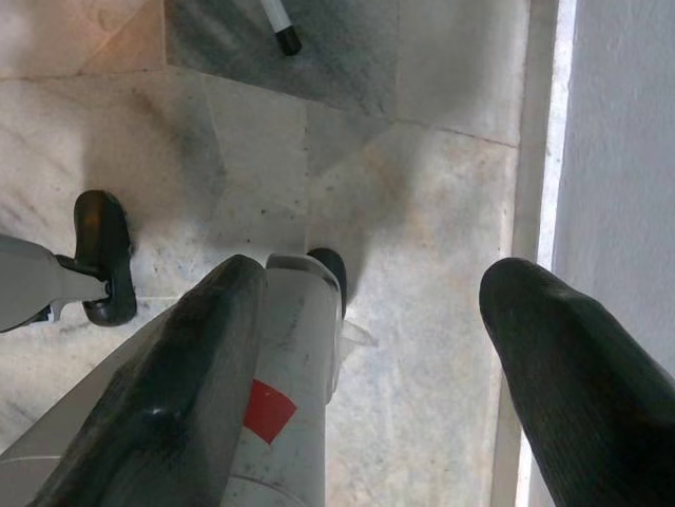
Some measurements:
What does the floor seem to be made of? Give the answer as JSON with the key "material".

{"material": "marble or similar stone"}

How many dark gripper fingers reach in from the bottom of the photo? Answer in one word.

Two

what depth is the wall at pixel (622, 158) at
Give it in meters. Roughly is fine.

about 0.38 m

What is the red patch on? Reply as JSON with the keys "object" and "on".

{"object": "red patch", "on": "whitish rounded object"}

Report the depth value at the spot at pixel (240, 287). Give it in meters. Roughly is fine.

about 0.08 m

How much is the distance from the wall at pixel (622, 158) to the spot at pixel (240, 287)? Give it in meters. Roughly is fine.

about 0.41 m

